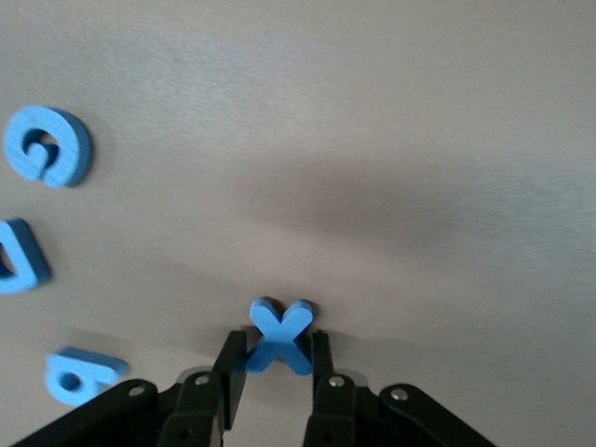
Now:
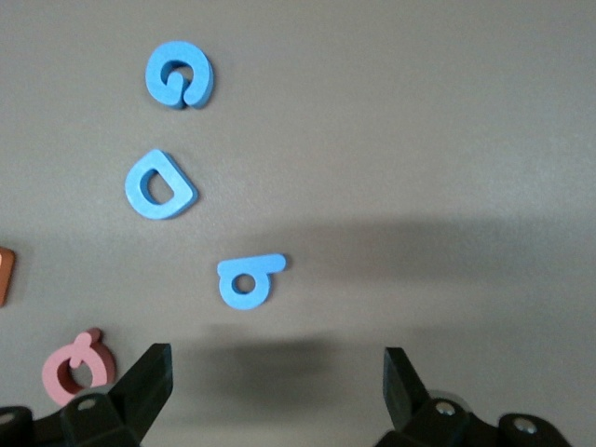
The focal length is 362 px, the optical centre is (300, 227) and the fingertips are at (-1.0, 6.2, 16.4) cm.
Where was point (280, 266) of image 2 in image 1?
[109, 378]
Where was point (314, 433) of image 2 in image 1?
out of view
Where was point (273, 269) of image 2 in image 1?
[101, 379]
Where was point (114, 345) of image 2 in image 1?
out of view
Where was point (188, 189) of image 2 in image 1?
[30, 272]
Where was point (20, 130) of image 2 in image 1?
out of view
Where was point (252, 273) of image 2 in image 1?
[81, 376]
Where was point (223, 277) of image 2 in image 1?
[52, 371]
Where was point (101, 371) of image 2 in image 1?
out of view
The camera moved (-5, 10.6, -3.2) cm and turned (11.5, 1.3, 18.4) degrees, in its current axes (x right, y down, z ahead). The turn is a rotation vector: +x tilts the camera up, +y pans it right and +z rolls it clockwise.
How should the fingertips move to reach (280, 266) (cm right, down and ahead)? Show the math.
In image 1: (109, 378)
Lens distortion: small
Without the rotation = (109, 378) rotated by (-11.5, -1.3, -18.4) degrees = (151, 539)
Parallax in y = 539 - 266 = 273 px
Pixels from centre = 539 - 227 = 312 px
Depth = (focal length · move down - pixels from centre · move ahead) / parallax = (362 · 10.6 - 312 · (-3.2)) / 273 = (3837.2 - (-998.4)) / 273 = 4835.6 / 273 = 17.7 cm
Right of the camera = (x - centre x) · depth / focal length = (280 - 300) · 17.7 / 362 = -1.0 cm
Down from the camera = (y - centre y) · depth / focal length = (266 - 227) · 17.7 / 362 = 1.9 cm
From the fingertips = (right, down, depth) - fingertips = (-1.0, 1.9, 17.7) - (-1.0, 6.2, 16.4) = (0.0, -4.3, 1.3) cm
Would the fingertips close on that exact spot? no
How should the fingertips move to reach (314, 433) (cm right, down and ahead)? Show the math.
In image 1: out of view, so can't triangulate
Depth by eye ≈ 18.2 cm
Right of the camera = (x - centre x) · depth / focal length = (314 - 300) · 18.2 / 362 = 0.7 cm
Down from the camera = (y - centre y) · depth / focal length = (433 - 227) · 18.2 / 362 = 10.4 cm
From the fingertips = (right, down, depth) - fingertips = (0.7, 10.4, 18.2) - (-1.0, 6.2, 16.4) = (1.7, 4.2, 1.8) cm
Would the fingertips close on that exact spot? no
